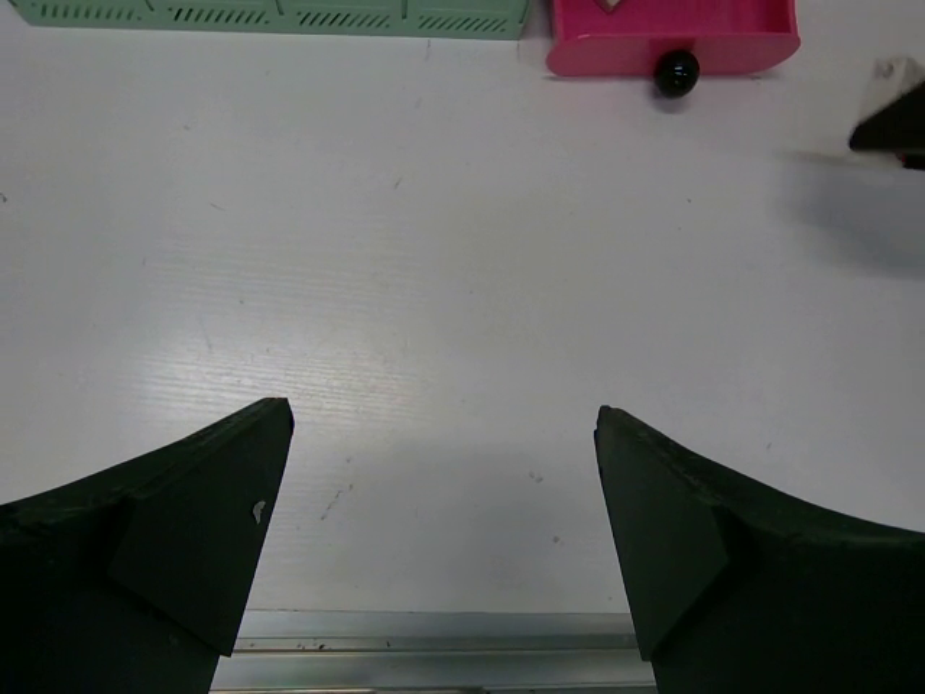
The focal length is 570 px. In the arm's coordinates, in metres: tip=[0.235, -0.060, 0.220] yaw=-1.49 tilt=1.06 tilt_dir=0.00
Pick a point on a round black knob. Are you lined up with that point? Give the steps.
Round black knob: at (680, 68)
Where the gripper would land if lowered straight down: (406, 436)
Error right in the picture ≈ 0.174 m
Error up in the picture ≈ 0.245 m
Picture right, in the arm's axes = (cos(yaw), sin(yaw)) = (cos(-1.49), sin(-1.49)) = (0.081, -0.997)
Picture up, in the arm's axes = (-sin(yaw), cos(yaw)) = (0.997, 0.081)
Move = error right · picture right + error up · picture up = 0.174 · (0.081, -0.997) + 0.245 · (0.997, 0.081) = (0.258, -0.154) m
New position = tip + move = (0.235, -0.060) + (0.258, -0.154) = (0.493, -0.214) m
Distance to move = √(0.258² + (-0.154)²) = 0.300 m
Lined up (within 0.02 m)? 0.300 ≥ 0.02, so no
